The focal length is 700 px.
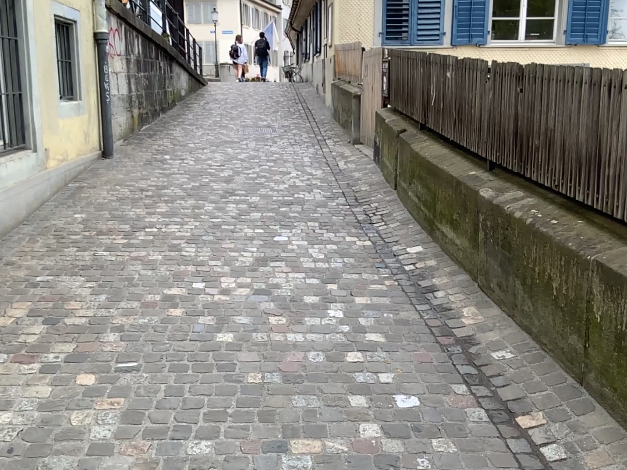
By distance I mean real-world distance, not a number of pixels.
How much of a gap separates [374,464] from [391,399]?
0.46 metres

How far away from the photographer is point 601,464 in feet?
7.80

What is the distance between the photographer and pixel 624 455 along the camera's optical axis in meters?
2.41

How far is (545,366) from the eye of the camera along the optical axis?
10.1 ft

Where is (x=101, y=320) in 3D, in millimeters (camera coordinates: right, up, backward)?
(-1056, -427, -3500)

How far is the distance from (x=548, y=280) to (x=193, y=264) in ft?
7.24

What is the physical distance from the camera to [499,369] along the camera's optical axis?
307 centimetres

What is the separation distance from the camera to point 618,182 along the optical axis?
2804 mm

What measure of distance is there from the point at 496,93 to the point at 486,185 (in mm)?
562

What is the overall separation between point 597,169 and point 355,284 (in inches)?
64.4

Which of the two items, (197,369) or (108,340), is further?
(108,340)

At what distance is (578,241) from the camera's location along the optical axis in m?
2.84

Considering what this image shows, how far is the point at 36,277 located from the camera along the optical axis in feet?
13.4

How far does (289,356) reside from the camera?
10.4 ft

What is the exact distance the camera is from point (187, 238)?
16.3ft

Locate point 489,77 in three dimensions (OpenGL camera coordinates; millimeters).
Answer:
(1051, 939, -4132)

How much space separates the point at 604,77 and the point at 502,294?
4.35 ft

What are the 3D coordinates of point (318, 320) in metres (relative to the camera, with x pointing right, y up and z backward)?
(0.03, -0.44, -3.59)

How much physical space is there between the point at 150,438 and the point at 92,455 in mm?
205
